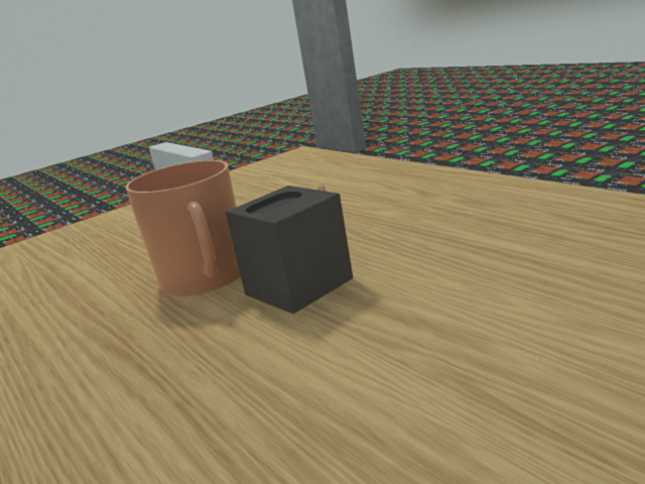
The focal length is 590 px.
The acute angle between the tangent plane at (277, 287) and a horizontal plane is 90 degrees.
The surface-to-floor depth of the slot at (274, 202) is 0.5cm.
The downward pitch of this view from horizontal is 22 degrees.
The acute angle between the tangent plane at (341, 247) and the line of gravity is 0 degrees.
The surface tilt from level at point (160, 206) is 89 degrees.
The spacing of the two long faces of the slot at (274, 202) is 2.8cm.
